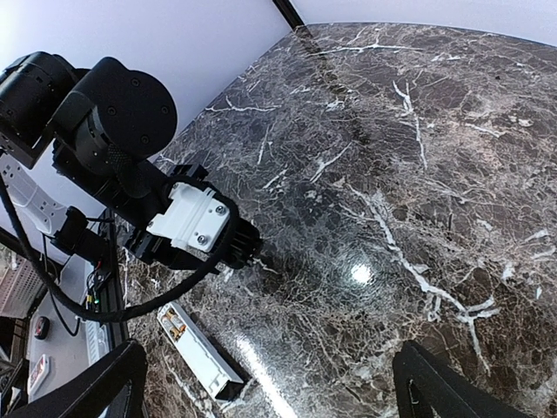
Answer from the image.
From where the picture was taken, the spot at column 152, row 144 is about 6.5 inches away.
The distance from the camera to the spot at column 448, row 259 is 8.3 inches.
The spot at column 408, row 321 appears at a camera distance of 8.1 inches.
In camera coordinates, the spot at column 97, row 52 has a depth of 22.1 inches.
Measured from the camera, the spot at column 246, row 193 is 16.2 inches away.
